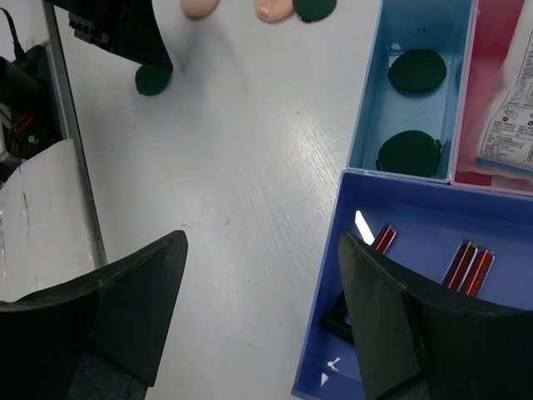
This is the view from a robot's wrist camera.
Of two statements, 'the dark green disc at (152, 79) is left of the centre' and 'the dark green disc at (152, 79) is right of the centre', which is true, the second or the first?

the first

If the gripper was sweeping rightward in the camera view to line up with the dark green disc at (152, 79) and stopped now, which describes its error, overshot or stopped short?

overshot

